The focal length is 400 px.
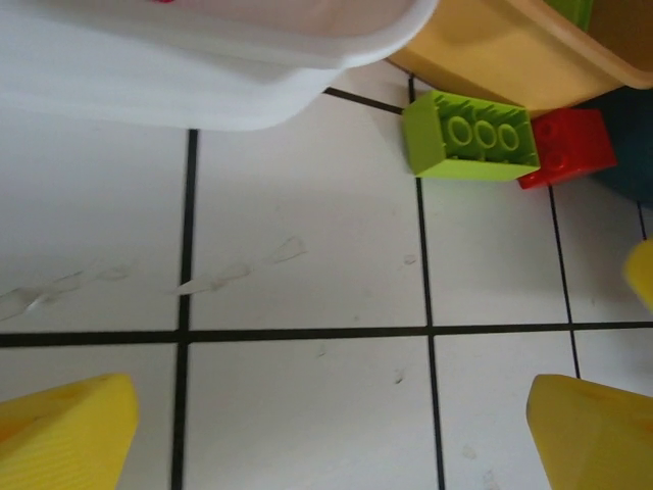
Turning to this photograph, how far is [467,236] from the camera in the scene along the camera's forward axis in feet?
0.63

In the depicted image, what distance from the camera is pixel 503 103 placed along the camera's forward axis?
0.19 metres

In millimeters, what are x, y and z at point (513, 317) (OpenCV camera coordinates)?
(92, 34, 195)

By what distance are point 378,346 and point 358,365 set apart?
1.1 centimetres

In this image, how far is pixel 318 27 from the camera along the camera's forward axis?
0.15 meters

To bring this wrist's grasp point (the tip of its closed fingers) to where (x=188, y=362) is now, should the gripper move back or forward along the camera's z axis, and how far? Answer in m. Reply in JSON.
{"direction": "forward", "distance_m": 0.029}

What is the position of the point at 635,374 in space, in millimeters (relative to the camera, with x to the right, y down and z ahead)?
(183, 75, 235)

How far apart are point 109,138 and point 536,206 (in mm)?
208

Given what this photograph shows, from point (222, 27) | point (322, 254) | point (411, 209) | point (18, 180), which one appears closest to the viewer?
point (222, 27)

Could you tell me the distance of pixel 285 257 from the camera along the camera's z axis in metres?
0.14

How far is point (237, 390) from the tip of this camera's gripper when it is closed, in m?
0.05

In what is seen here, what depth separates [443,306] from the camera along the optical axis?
0.18 meters

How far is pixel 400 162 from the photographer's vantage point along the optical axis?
0.18m

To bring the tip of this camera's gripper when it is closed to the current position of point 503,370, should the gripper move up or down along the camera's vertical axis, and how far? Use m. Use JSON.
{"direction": "down", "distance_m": 0.023}

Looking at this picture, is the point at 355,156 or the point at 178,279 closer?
the point at 178,279

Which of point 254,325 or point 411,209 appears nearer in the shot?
point 254,325

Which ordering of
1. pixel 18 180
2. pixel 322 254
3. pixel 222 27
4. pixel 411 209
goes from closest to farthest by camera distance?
1. pixel 222 27
2. pixel 18 180
3. pixel 322 254
4. pixel 411 209

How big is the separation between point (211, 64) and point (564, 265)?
0.705 ft

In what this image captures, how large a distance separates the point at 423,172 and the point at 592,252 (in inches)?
5.50

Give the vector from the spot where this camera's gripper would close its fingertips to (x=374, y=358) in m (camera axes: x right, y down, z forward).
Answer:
(0.018, 0.008, 0.061)

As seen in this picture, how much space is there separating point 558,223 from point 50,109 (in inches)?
9.53

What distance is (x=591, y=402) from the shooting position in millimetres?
75

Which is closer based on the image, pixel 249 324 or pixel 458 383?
pixel 249 324

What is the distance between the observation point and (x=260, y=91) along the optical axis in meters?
0.10

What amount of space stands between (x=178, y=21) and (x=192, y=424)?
10.6 centimetres

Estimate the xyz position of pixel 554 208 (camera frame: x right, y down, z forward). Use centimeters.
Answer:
(13.2, -2.2, 23.0)

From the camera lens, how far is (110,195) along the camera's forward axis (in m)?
0.12
